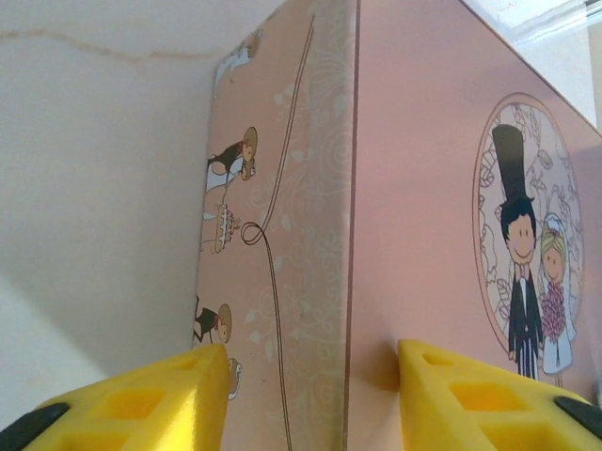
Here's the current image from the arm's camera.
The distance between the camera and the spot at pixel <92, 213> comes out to 5 inches.
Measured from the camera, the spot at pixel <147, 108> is 6 inches away.
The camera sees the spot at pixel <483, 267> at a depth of 5 inches.
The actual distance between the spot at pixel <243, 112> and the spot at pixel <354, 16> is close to 2 inches.
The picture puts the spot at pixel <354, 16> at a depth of 4 inches.
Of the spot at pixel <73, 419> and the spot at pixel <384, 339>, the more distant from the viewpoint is the spot at pixel <384, 339>.
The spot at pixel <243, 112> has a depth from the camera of 5 inches.
